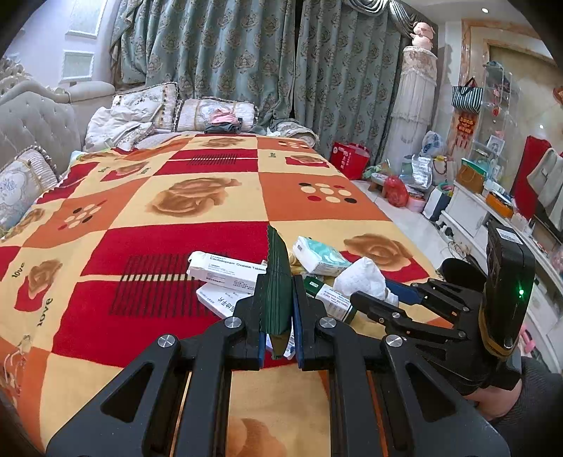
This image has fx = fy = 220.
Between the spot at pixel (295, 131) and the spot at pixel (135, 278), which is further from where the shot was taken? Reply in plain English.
Comparing the spot at pixel (135, 278) with the spot at pixel (295, 131), the object at greater depth is the spot at pixel (295, 131).
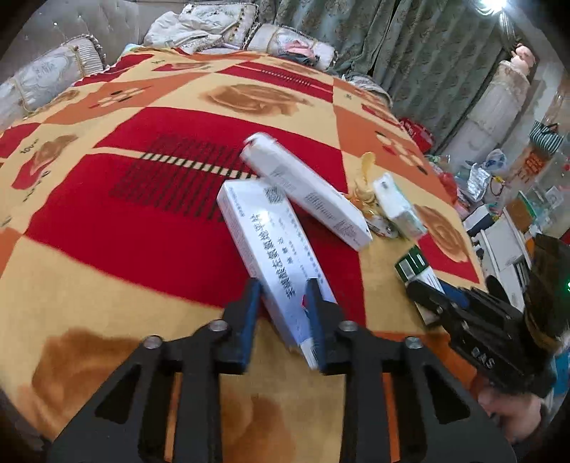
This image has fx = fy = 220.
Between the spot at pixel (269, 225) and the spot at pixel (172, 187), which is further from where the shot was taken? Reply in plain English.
Comparing the spot at pixel (172, 187) with the spot at pixel (269, 225), the object at greater depth is the spot at pixel (172, 187).
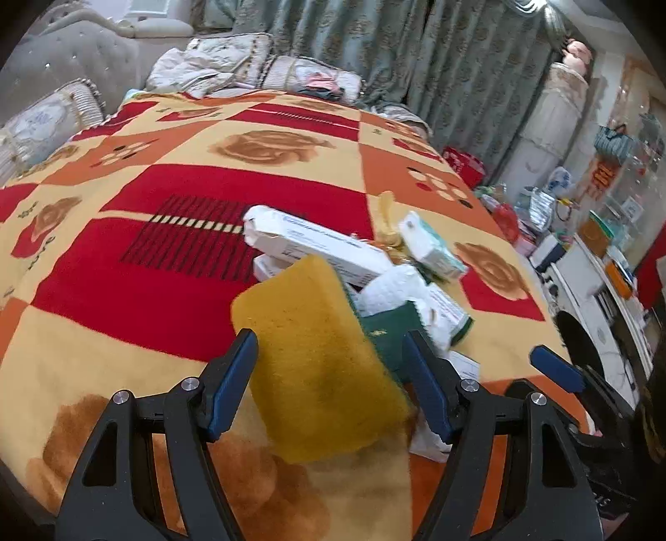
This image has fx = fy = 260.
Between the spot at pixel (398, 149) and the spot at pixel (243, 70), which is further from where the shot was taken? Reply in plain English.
Comparing the spot at pixel (243, 70) with the spot at pixel (398, 149), the object at greater depth is the spot at pixel (243, 70).
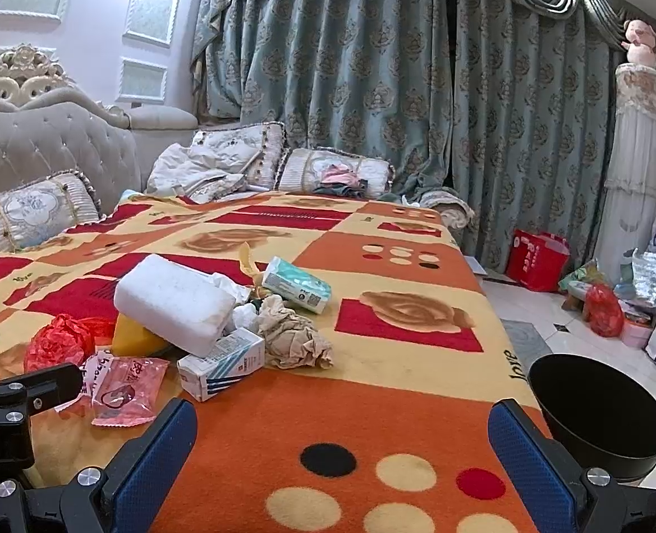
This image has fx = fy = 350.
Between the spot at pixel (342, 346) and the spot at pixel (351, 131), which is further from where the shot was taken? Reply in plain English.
Comparing the spot at pixel (351, 131) with the spot at pixel (342, 346), the object at greater depth is the spot at pixel (351, 131).
